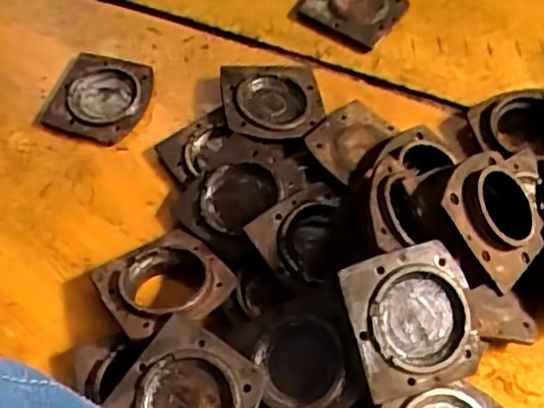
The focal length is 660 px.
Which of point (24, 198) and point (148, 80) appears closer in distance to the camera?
point (24, 198)

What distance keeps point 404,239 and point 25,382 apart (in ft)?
2.25

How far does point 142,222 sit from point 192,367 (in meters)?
0.36

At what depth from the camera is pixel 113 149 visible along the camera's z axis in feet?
4.25

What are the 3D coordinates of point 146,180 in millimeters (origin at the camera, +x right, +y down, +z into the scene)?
(-227, -42, 1185)

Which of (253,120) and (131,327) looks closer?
(131,327)

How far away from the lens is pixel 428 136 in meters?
1.11

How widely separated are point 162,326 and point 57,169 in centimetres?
54.4

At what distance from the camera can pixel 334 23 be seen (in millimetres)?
1390

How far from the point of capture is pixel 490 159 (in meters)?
0.90

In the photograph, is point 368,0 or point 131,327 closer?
point 131,327

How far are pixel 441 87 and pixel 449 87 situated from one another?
0.01 m

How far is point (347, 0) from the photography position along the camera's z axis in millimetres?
1376

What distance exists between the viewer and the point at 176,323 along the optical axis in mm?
855

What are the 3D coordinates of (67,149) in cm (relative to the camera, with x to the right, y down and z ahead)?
(-41.9, -11.1, 133.6)

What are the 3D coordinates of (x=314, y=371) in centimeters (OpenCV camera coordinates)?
(5.1, 20.2, 79.4)

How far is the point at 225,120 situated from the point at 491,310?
2.025 feet

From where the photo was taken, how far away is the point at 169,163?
1204 millimetres

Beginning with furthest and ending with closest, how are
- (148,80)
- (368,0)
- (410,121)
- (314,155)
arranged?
(148,80), (368,0), (410,121), (314,155)

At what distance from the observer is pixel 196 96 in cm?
148.5

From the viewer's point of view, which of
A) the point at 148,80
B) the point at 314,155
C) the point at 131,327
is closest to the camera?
the point at 131,327

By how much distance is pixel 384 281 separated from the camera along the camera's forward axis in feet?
2.56

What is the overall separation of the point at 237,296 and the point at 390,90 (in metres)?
0.55
